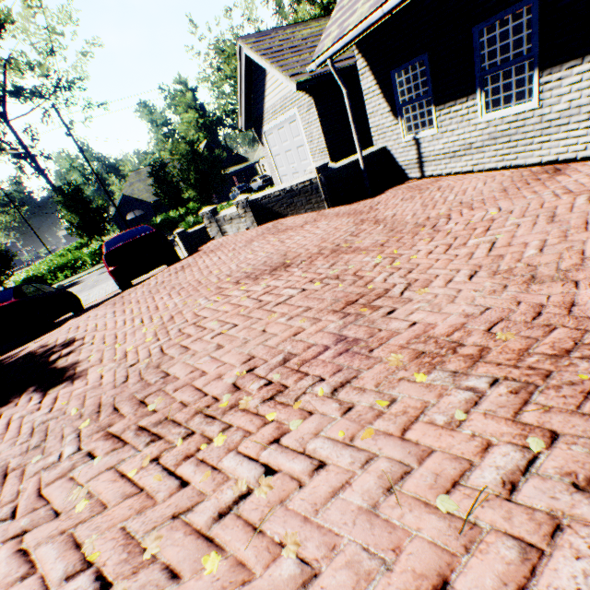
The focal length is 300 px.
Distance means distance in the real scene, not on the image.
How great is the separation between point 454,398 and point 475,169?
21.5 ft

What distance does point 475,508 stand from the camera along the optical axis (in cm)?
143

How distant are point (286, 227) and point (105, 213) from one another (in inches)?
993

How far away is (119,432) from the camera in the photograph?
2.66 meters

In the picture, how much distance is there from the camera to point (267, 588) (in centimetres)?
140

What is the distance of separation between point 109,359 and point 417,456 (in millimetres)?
4069

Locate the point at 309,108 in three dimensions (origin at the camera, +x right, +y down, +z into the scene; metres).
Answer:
(0.49, -6.44, 10.17)

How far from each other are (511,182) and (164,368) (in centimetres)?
646

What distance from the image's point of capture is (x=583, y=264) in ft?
9.16

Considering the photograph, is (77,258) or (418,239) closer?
(418,239)

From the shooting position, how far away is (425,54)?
6258 millimetres

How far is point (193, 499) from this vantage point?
190cm

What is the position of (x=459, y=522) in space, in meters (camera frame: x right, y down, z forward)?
(0.78, 1.08, 1.41)

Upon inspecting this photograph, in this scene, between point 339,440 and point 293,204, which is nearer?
point 339,440

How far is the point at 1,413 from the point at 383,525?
16.0 ft

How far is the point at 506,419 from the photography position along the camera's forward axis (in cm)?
176

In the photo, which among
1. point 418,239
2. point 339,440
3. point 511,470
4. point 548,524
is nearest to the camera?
point 548,524

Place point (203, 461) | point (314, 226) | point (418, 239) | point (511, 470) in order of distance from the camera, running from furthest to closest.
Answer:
point (314, 226), point (418, 239), point (203, 461), point (511, 470)

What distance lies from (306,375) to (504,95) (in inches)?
270

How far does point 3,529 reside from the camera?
7.04ft

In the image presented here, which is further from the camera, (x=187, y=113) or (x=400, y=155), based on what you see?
(x=187, y=113)

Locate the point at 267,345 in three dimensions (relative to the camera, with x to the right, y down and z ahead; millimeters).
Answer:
(-292, 539, 3166)

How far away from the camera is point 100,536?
1.88m
